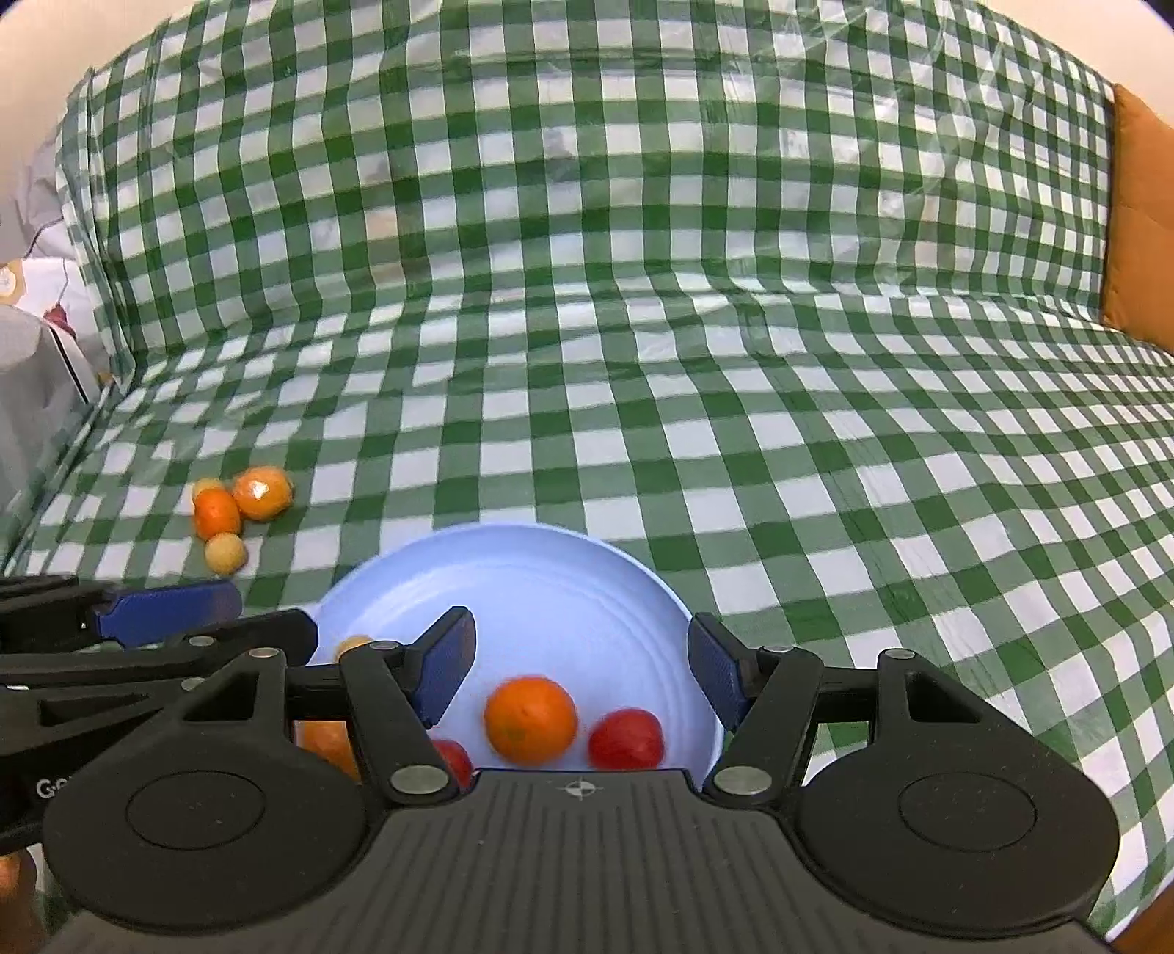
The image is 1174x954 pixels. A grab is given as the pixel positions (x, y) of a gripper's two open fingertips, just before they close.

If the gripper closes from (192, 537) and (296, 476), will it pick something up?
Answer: Yes

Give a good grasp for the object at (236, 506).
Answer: [[188, 531], [285, 509]]

